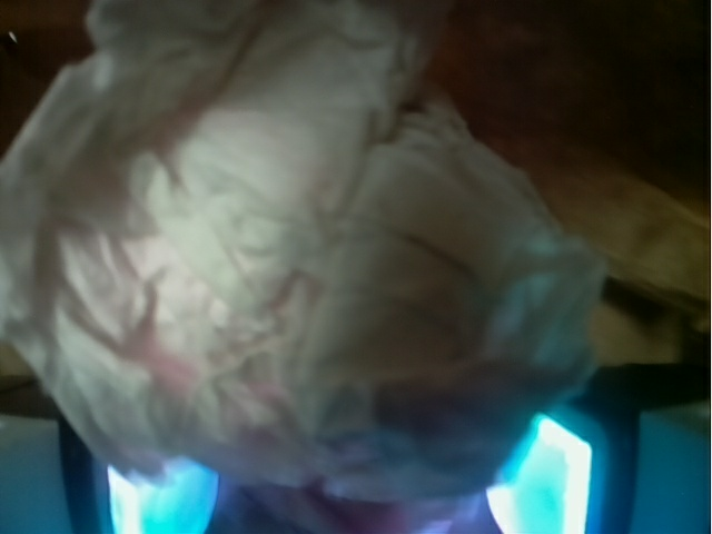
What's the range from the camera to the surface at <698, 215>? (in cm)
Depth: 5.5 centimeters.
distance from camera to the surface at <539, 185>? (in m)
I'd estimate 0.066 meters.
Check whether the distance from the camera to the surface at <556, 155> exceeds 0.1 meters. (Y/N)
N
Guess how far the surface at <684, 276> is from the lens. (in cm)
Estimated at 5.7 centimeters.
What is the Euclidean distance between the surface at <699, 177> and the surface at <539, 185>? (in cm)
The distance is about 2.5 centimeters.
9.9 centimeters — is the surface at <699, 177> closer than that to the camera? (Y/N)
Y
